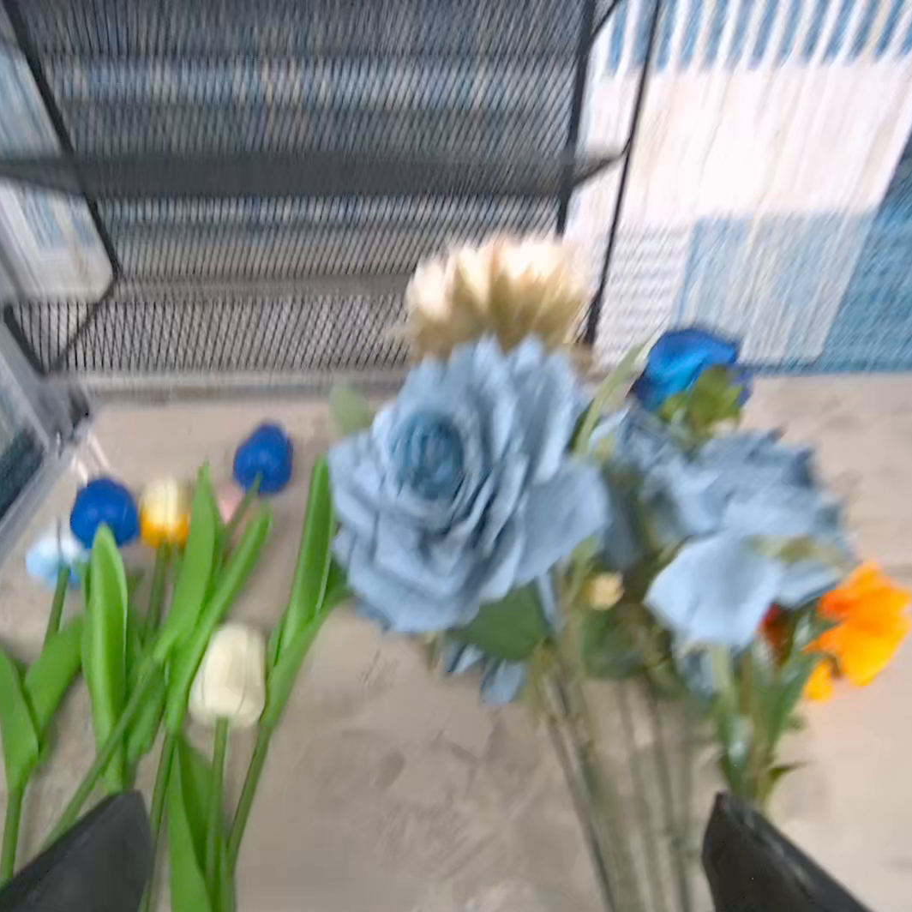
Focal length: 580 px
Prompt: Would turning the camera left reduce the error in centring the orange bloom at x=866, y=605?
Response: no

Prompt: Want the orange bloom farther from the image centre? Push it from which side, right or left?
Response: left

